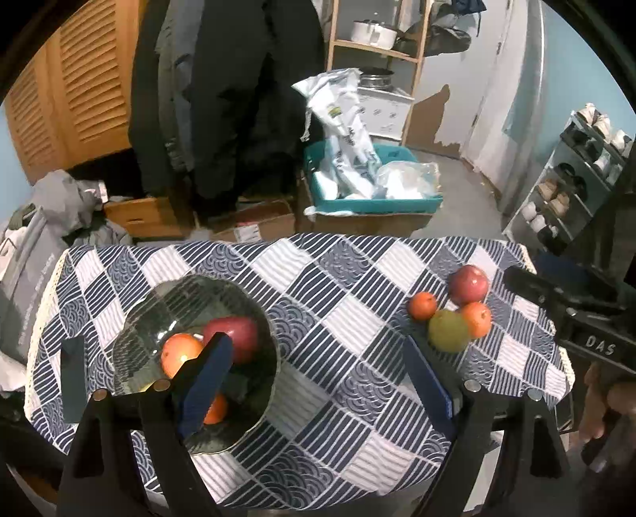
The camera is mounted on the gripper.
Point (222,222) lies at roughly 787mm from the camera.
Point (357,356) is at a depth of 315mm.
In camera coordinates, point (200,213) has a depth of 830mm.
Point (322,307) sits 342mm from the camera.
